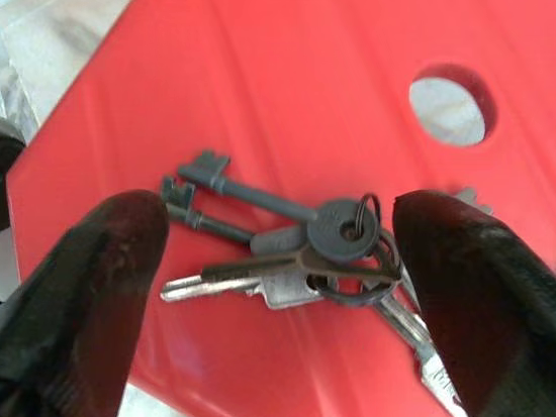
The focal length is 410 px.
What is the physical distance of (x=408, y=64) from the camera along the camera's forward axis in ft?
0.463

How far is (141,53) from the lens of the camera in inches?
5.64

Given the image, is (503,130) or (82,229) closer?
(82,229)

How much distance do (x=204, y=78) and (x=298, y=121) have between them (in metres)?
0.036

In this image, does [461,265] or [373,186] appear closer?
[461,265]

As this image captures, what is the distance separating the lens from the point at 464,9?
0.482 ft

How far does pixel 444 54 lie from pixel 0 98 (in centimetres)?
72.2

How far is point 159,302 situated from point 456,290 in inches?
3.19

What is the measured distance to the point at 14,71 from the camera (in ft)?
2.147

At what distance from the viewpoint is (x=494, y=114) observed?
13.7 centimetres

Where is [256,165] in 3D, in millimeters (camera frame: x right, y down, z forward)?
(-7, -14, 131)

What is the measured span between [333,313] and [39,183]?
0.102 meters

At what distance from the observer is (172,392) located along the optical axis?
0.111 metres

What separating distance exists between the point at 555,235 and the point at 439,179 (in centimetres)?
3.7

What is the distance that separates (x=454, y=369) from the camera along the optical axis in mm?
74

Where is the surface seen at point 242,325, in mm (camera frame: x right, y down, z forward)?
(-10, 33, 116)

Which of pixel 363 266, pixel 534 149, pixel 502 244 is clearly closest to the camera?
pixel 502 244

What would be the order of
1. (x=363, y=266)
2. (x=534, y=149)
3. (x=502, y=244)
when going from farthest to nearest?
(x=534, y=149) > (x=363, y=266) > (x=502, y=244)

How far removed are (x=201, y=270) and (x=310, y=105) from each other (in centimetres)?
6.5

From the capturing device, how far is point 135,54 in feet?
0.470

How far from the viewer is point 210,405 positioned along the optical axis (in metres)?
0.110

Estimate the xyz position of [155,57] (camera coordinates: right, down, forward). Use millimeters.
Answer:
(-44, -54, 143)
